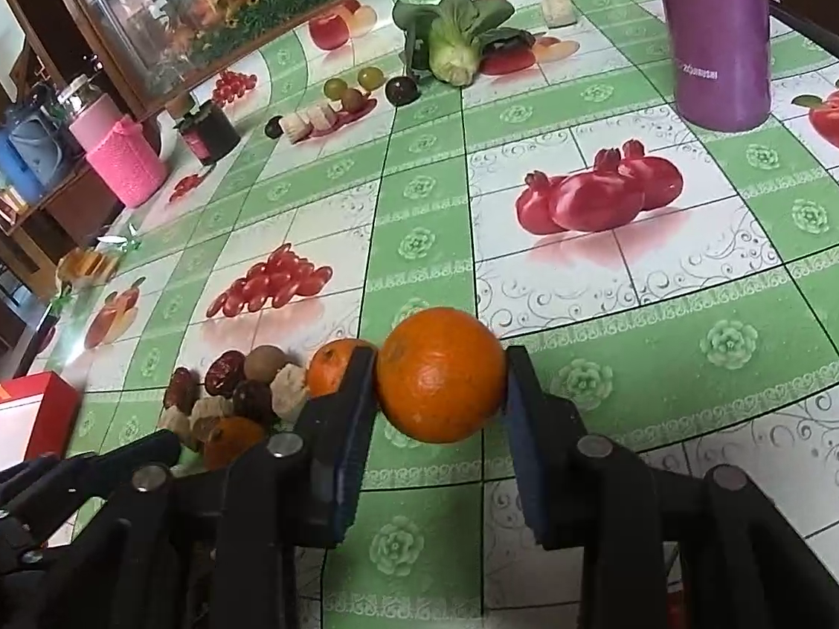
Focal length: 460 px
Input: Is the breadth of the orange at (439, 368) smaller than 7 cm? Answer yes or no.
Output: Yes
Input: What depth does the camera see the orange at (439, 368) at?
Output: 10.1 cm
